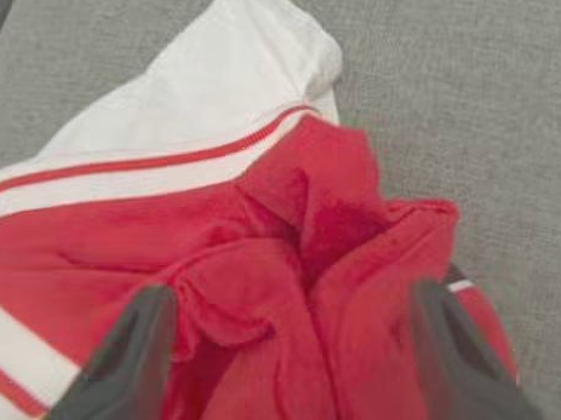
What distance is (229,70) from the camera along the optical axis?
0.633 ft

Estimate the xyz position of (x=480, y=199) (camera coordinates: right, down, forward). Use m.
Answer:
(0.066, -0.004, 0.193)

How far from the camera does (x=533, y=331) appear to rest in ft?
0.579

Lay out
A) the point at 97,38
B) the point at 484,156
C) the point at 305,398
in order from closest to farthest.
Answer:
the point at 305,398 → the point at 484,156 → the point at 97,38

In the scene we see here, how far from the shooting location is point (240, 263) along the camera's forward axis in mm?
141

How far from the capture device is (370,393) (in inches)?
4.99

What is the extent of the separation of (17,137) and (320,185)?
5.74 inches

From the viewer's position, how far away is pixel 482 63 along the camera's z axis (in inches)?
8.25

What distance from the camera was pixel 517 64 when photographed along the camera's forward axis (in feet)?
0.680

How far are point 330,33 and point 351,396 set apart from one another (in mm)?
143

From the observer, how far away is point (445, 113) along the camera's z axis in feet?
0.673

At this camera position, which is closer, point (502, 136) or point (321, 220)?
point (321, 220)

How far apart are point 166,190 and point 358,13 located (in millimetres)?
108

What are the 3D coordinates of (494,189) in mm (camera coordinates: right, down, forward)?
(71, -7, 193)

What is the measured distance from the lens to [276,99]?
0.187m

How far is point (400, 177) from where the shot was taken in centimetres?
19.9

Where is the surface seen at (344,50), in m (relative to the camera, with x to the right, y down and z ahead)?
(0.023, -0.058, 0.220)

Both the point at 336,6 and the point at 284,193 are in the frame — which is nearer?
the point at 284,193

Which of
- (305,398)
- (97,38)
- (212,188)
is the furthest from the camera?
(97,38)

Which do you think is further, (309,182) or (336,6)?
(336,6)

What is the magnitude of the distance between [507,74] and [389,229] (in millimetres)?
99

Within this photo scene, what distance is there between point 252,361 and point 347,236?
0.037 meters

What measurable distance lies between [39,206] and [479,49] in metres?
0.154
